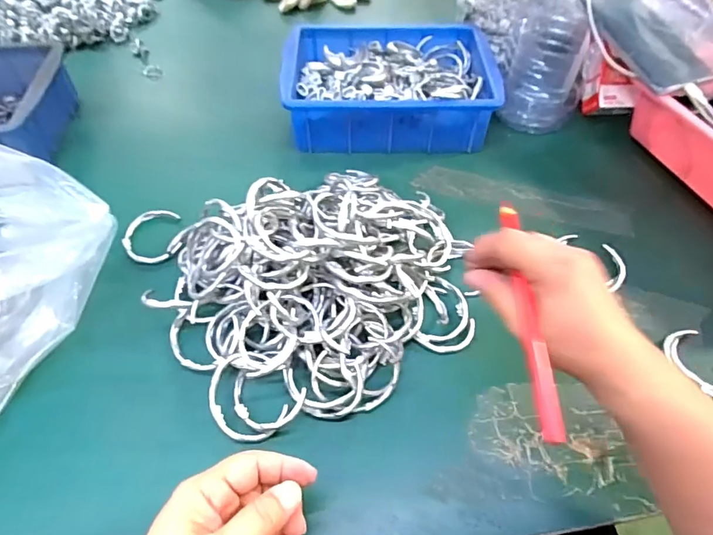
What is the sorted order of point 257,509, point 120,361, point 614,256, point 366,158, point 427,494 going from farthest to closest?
point 366,158, point 614,256, point 120,361, point 427,494, point 257,509

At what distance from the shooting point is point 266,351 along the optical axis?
0.38 m

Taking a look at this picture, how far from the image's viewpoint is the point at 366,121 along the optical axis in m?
0.51

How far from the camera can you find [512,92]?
555mm

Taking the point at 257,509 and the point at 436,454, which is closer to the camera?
the point at 257,509

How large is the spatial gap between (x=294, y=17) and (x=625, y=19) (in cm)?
49.3

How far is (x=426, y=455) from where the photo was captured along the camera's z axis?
1.105ft

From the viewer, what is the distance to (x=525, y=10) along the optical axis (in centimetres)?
58.1

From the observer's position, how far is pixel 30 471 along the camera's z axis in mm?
327

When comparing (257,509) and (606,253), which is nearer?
(257,509)

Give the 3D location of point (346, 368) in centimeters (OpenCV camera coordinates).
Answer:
(-0.8, 7.7, 34.8)

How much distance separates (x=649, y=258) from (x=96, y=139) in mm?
632

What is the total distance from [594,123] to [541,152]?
0.09 meters

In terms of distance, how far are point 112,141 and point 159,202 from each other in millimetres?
129

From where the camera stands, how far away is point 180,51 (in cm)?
68.9

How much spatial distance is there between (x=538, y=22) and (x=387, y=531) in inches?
22.91

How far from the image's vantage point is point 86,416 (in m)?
0.35

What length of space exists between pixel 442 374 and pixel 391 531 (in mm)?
122

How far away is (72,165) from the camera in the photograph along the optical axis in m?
0.52

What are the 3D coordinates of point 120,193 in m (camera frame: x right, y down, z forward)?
(-0.261, -0.081, 0.506)

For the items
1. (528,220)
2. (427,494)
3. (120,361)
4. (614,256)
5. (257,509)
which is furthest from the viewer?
(528,220)

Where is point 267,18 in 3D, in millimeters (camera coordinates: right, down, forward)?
(-147, -408, 751)

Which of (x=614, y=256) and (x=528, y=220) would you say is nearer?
(x=614, y=256)
